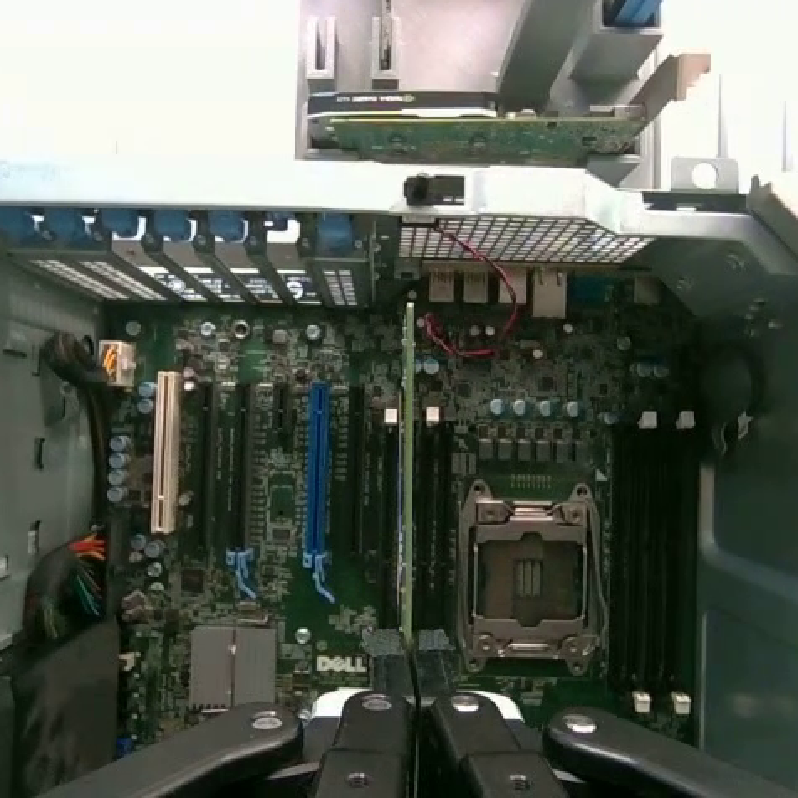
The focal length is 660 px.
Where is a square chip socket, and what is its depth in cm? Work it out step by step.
Location: (530, 597)
Endpoints: (531, 502), (531, 658)
Size in the image = 658 - 502 = 156 px
Physical size: about 8.3 cm
Distance = focal length * physical size / size in the image = 660 * 8.3 / 156 = 35.1 cm
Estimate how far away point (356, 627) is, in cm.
35.5
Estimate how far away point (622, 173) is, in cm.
35.7
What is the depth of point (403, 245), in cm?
30.6
